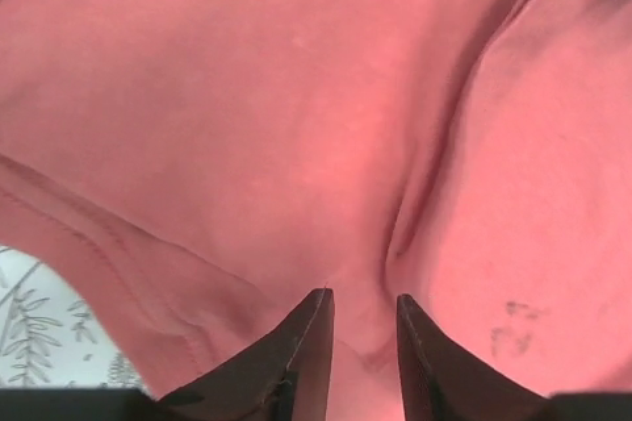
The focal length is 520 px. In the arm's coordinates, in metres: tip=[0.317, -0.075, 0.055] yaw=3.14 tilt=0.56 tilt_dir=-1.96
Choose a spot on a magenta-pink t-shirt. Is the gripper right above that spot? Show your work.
Magenta-pink t-shirt: at (222, 117)
Spot straight below the gripper: (337, 252)
Offset right in the picture ~ -0.035 m
Offset up in the picture ~ 0.048 m
Picture right, in the arm's axes = (cos(yaw), sin(yaw)) = (cos(3.14), sin(3.14)) = (-1.000, 0.002)
Picture up, in the arm's axes = (-sin(yaw), cos(yaw)) = (-0.002, -1.000)
Move = offset right * picture right + offset up * picture up = -0.035 * (-1.000, 0.002) + 0.048 * (-0.002, -1.000) = (0.035, -0.048) m
New position = tip + move = (0.317, -0.075) + (0.035, -0.048) = (0.352, -0.123) m
Length of the move = sqrt(0.035**2 + (-0.048)**2) = 0.059 m
Lined up (within 0.02 m)? 0.059 >= 0.02, so no
